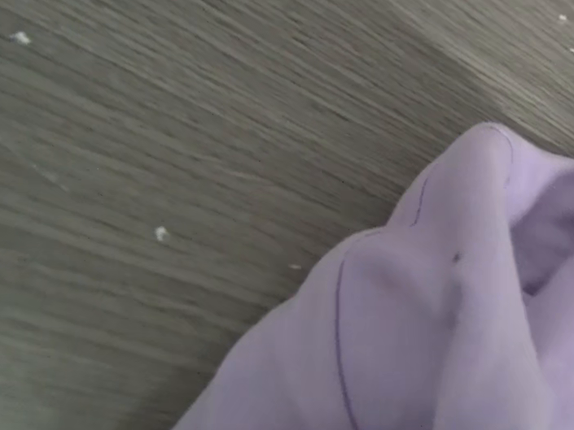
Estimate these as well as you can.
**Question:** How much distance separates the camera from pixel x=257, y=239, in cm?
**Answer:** Approximately 17.3 centimeters.

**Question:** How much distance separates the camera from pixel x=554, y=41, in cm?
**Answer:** Approximately 18.9 centimeters.

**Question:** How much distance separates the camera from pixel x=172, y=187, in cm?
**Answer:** Approximately 17.0 centimeters.

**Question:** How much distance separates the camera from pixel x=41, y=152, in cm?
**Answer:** Approximately 16.5 centimeters.

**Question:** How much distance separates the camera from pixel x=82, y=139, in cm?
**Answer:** Approximately 16.6 centimeters.

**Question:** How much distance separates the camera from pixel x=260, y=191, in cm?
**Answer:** Approximately 17.3 centimeters.

